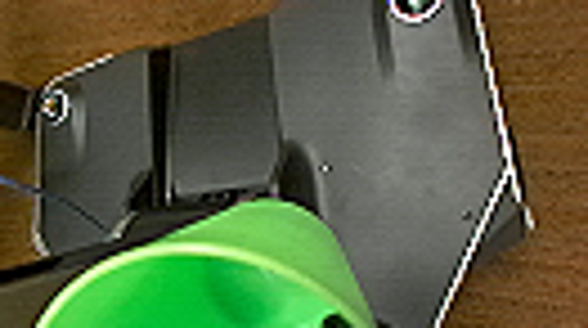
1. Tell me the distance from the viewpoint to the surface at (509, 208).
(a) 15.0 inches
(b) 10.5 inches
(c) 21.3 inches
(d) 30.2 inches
(a)
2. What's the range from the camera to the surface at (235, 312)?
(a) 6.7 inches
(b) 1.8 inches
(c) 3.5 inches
(a)
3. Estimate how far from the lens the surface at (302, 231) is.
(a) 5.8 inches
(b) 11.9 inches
(a)
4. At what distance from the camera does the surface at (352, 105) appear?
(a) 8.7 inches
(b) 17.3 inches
(b)
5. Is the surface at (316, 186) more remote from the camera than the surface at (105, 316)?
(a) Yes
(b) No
(a)
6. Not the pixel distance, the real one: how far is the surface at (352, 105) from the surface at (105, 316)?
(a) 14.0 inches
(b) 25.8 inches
(a)
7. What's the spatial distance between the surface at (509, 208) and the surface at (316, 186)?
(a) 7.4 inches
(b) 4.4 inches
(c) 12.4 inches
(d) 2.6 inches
(a)
